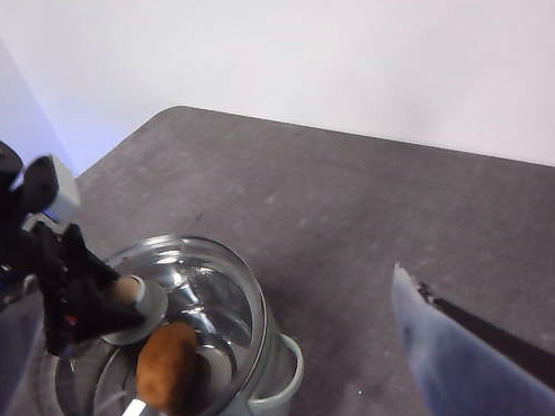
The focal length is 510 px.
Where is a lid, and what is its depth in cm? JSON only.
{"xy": [94, 413], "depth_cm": 53.9}
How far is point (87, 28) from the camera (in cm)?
116.3
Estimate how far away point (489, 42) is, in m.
0.649
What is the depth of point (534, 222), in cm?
63.9
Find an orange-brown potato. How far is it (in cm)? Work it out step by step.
Location: (166, 362)
Opposite edges: (139, 357), (192, 373)
Apparent span = sqrt((192 - 139)^2 + (373 - 357)^2) = 55 px
Actual span ≈ 5.7 cm
Distance from the camera = focal length * actual span / apparent span = 510 * 5.7 / 55 = 52.9 cm
